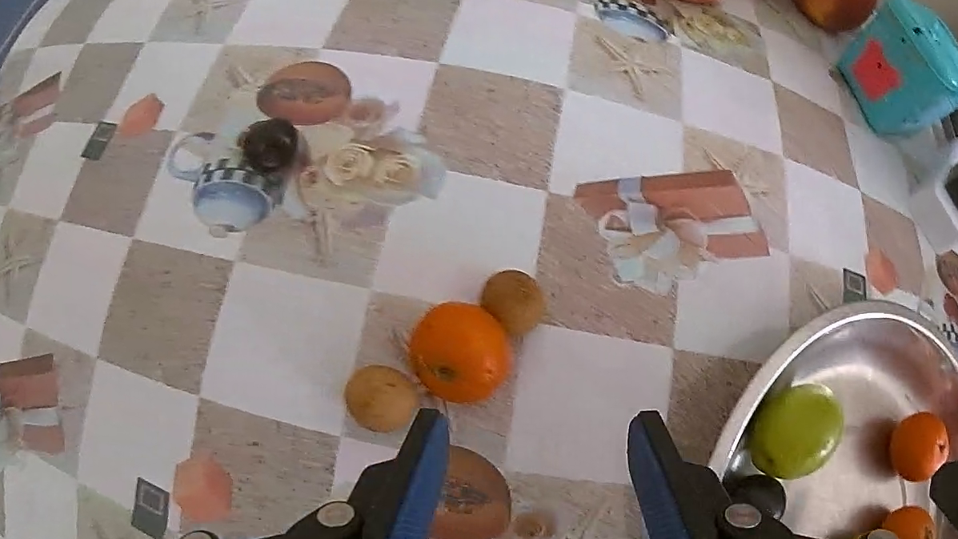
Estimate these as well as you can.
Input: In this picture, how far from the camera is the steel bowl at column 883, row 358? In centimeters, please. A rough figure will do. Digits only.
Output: 22
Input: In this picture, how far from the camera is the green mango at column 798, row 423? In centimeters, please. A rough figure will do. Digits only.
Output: 18
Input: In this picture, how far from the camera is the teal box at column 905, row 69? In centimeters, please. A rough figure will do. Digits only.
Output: 24
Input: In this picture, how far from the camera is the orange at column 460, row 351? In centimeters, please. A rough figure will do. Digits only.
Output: 17
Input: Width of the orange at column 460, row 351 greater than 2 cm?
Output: Yes
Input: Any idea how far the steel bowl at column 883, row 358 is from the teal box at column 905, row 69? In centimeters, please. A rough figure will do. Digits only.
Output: 20
